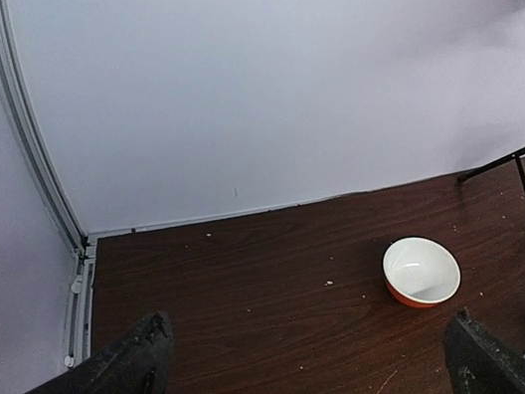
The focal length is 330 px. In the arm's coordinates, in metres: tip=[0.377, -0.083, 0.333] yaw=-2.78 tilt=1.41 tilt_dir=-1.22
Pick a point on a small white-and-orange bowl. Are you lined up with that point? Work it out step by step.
Small white-and-orange bowl: pixel (421, 272)
Where the gripper would land if lowered straight down: below the image
Error right in the image ≈ 0.191 m
Error up in the image ≈ 0.256 m
Image right, in the arm's axes = (cos(yaw), sin(yaw)) = (cos(-2.78), sin(-2.78)) = (-0.935, -0.354)
Image up, in the arm's axes = (-sin(yaw), cos(yaw)) = (0.354, -0.935)
Move = error right × image right + error up × image up = 0.191 × (-0.935, -0.354) + 0.256 × (0.354, -0.935) = (-0.088, -0.307) m
Target = tip + move = (0.377, -0.083) + (-0.088, -0.307) = (0.289, -0.390) m
Distance to move = √((-0.088)² + (-0.307)²) = 0.319 m
Lined up (within 0.02 m)? 0.319 ≥ 0.02, so no
